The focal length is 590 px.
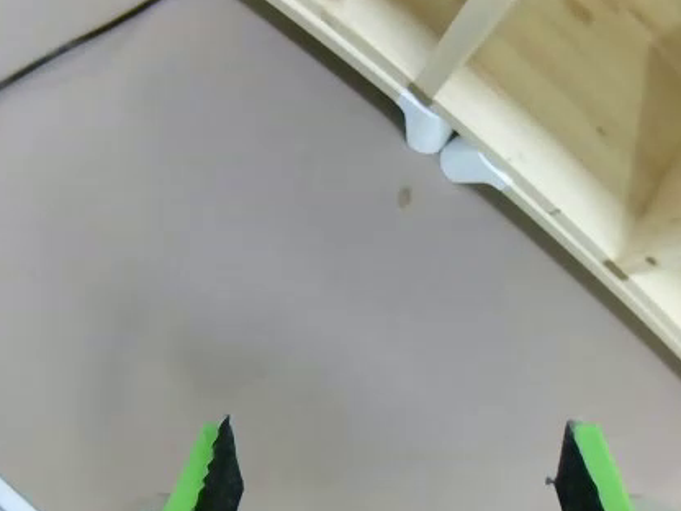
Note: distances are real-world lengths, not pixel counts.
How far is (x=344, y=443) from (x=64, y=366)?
0.21 meters

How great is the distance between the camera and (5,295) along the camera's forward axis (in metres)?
0.39

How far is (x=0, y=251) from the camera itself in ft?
1.29

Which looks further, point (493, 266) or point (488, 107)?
point (493, 266)

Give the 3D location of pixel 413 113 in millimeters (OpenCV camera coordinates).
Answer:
(51, -101, 413)

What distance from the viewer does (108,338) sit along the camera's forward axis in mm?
398

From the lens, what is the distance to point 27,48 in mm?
415

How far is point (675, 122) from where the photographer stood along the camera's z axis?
0.42m

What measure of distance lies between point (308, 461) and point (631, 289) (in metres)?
0.27

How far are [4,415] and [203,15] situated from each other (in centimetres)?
34.2

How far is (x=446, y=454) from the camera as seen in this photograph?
42.4 centimetres

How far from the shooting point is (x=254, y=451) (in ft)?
1.32

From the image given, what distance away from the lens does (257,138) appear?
43.4 centimetres

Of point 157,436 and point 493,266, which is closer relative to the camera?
point 157,436

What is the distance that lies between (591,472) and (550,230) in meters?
0.34

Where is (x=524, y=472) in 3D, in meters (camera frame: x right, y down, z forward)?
(0.145, 0.172, 0.432)

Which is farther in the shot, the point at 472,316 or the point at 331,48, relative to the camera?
the point at 472,316
